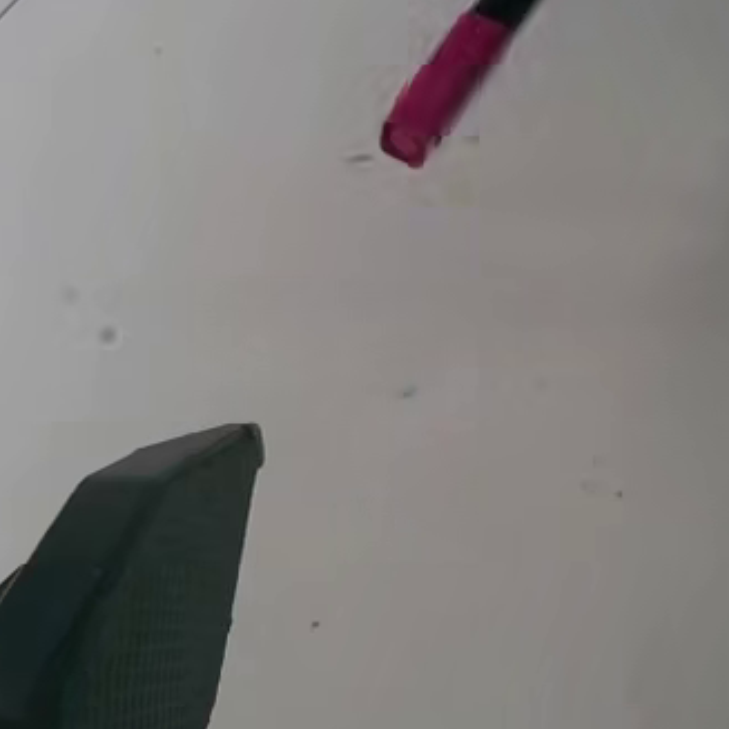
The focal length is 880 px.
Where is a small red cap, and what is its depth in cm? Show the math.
Position in the image: (431, 101)
Edges: (393, 158), (489, 21)
Span in the image = √((489 − 393)² + (158 − 21)²) = 167 px
Physical span ≈ 3.2 cm
Distance = focal length × physical span / span in the image = 880 × 3.2 / 167 = 16.9 cm
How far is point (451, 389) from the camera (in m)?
0.190
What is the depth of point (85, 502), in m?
0.073
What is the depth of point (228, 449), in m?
0.091
